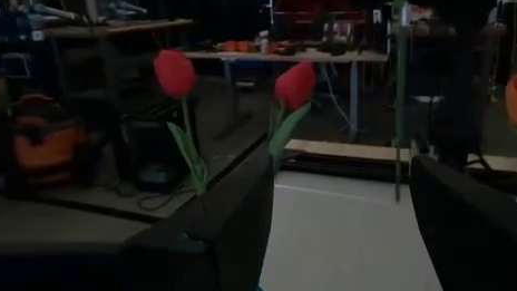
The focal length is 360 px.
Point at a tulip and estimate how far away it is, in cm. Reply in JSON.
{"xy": [175, 74], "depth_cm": 35.1}
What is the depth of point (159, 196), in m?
2.409
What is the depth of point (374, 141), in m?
3.115
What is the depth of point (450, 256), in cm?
8.4
